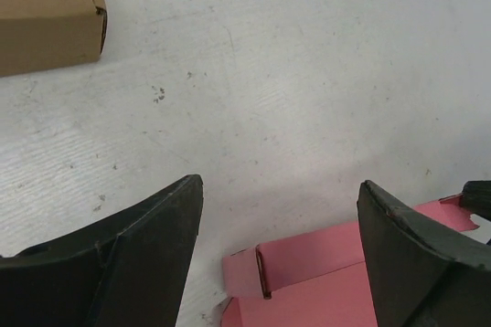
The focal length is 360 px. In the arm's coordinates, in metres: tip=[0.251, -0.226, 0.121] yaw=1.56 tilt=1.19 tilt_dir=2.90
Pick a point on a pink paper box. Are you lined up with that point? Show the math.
Pink paper box: at (315, 314)
Going straight down, the gripper lands at: (201, 202)
Offset right in the picture ~ 0.094 m
Offset up in the picture ~ -0.079 m
Picture right, in the arm's axes = (cos(yaw), sin(yaw)) = (cos(1.56), sin(1.56)) = (0.011, 1.000)
Picture up, in the arm's axes = (-sin(yaw), cos(yaw)) = (-1.000, 0.011)
Move = offset right * picture right + offset up * picture up = 0.094 * (0.011, 1.000) + (-0.079) * (-1.000, 0.011) = (0.080, 0.093) m
New position = tip + move = (0.251, -0.226) + (0.080, 0.093) = (0.331, -0.133) m
Distance to move = sqrt(0.080**2 + 0.093**2) = 0.123 m
Lined up (within 0.02 m)? 0.123 >= 0.02, so no
